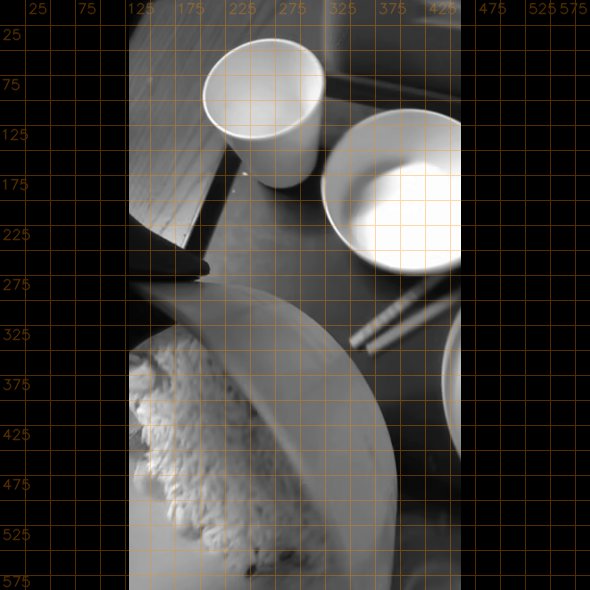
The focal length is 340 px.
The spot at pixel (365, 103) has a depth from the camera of 28.9 centimetres.
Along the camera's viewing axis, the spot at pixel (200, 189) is 29.7 centimetres out.
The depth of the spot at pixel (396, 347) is 25.2 centimetres.
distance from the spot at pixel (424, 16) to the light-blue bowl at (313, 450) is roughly 30.3 centimetres
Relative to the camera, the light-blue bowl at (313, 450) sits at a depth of 6.4 centimetres.
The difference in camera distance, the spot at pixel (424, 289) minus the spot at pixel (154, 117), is -6.4 centimetres.
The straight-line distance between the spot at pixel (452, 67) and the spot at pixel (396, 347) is 23.0 centimetres.
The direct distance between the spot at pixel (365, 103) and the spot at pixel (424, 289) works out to 17.2 centimetres.
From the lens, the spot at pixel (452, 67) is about 26.1 centimetres away.
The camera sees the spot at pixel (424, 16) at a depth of 23.4 centimetres.
